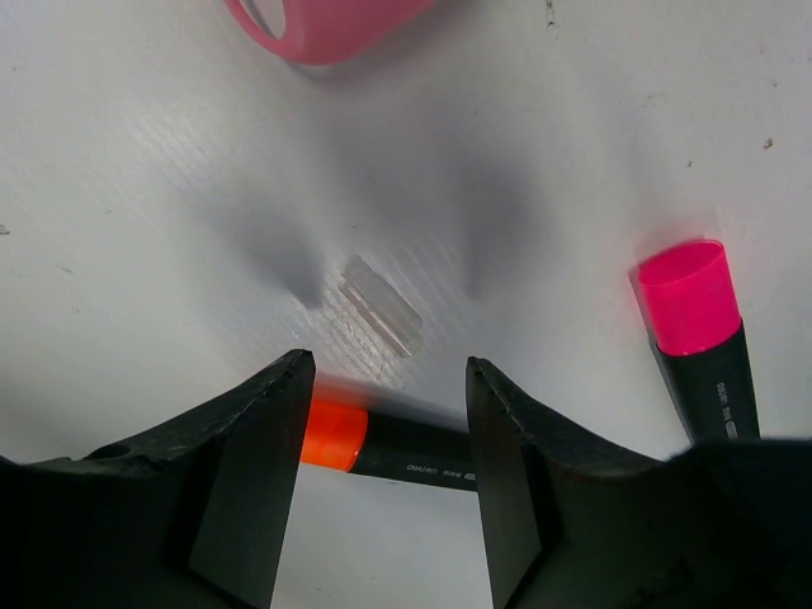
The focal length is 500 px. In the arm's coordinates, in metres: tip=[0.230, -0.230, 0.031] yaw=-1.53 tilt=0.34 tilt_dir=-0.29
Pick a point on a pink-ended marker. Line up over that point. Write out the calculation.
Pink-ended marker: pixel (687, 282)
Going straight down, the gripper lands at: (381, 324)
Offset right in the image: about 0.091 m
Offset up in the image: about 0.021 m
Image right, in the arm's axes = (cos(yaw), sin(yaw)) = (cos(-1.53), sin(-1.53)) = (0.041, -0.999)
Image up, in the arm's axes = (-sin(yaw), cos(yaw)) = (0.999, 0.041)
Move = offset right * image right + offset up * image up = 0.091 * (0.041, -0.999) + 0.021 * (0.999, 0.041) = (0.025, -0.090) m
Goal = tip + move = (0.230, -0.230) + (0.025, -0.090) = (0.255, -0.320) m
Distance to move = sqrt(0.025^2 + (-0.090)^2) = 0.093 m
Lined up before the move (within 0.02 m)? 0.093 >= 0.02, so no
